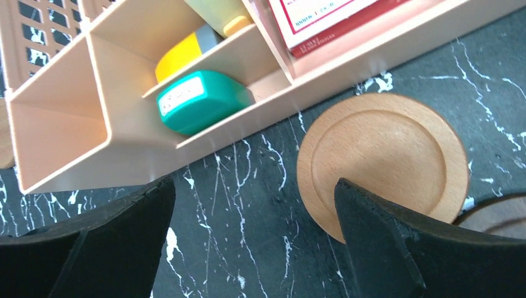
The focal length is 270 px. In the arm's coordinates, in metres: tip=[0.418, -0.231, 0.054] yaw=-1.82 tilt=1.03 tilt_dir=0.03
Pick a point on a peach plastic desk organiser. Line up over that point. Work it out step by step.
Peach plastic desk organiser: at (105, 158)
Spot straight below the gripper: (276, 182)
Offset right in the image: about -0.069 m
Offset up in the image: about 0.013 m
Image right, in the arm's axes = (cos(yaw), sin(yaw)) = (cos(-1.82), sin(-1.82)) = (-0.247, -0.969)
Image up, in the arm's axes = (-sin(yaw), cos(yaw)) = (0.969, -0.247)
Move = offset right * image right + offset up * image up = -0.069 * (-0.247, -0.969) + 0.013 * (0.969, -0.247) = (0.030, 0.064) m
Target = tip + move = (0.418, -0.231) + (0.030, 0.064) = (0.448, -0.167) m
Length of the move = sqrt(0.030^2 + 0.064^2) = 0.071 m
Lined up already (within 0.02 m)? 0.071 >= 0.02, so no
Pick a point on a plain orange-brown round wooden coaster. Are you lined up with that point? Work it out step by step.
Plain orange-brown round wooden coaster: at (380, 142)
Spot straight below the gripper: (276, 182)
Offset right in the image: about 0.065 m
Offset up in the image: about 0.023 m
Image right, in the arm's axes = (cos(yaw), sin(yaw)) = (cos(-1.82), sin(-1.82)) = (-0.247, -0.969)
Image up, in the arm's axes = (-sin(yaw), cos(yaw)) = (0.969, -0.247)
Move = offset right * image right + offset up * image up = 0.065 * (-0.247, -0.969) + 0.023 * (0.969, -0.247) = (0.006, -0.069) m
Target = tip + move = (0.418, -0.231) + (0.006, -0.069) = (0.424, -0.300) m
Length of the move = sqrt(0.006^2 + (-0.069)^2) = 0.069 m
Lined up (within 0.02 m)? 0.069 >= 0.02, so no
